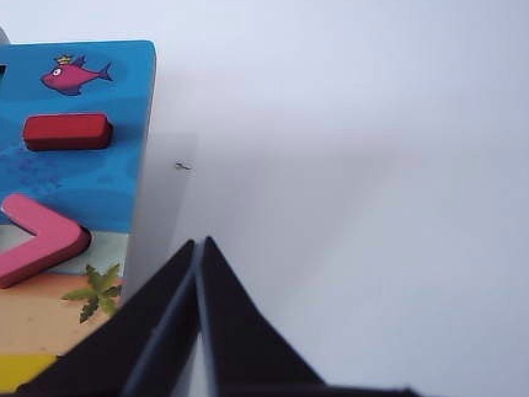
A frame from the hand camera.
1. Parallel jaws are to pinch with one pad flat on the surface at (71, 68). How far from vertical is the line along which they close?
18°.
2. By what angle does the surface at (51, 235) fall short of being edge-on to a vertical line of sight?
77°.
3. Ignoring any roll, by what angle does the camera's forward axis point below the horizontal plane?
43°.
